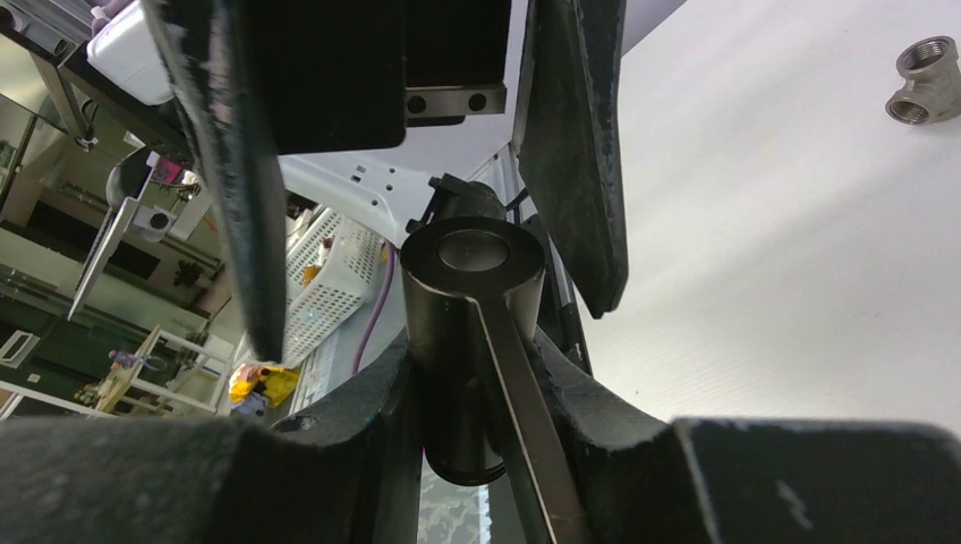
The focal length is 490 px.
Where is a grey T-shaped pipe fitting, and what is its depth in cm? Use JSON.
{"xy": [924, 79], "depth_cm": 28.0}
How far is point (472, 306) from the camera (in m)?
0.088
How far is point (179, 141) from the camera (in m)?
0.415
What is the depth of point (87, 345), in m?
4.363
